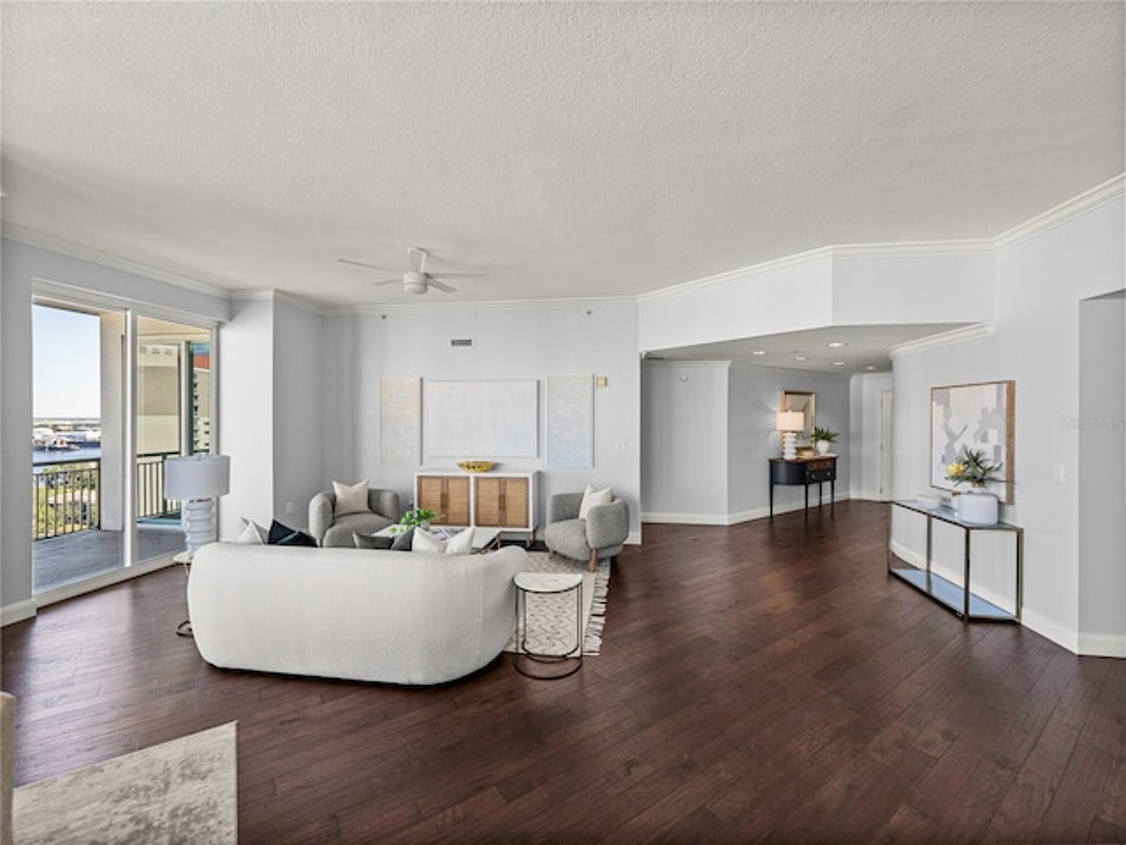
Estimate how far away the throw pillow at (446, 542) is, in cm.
306.3
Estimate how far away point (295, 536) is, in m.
3.28
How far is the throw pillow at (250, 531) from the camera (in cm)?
321.7
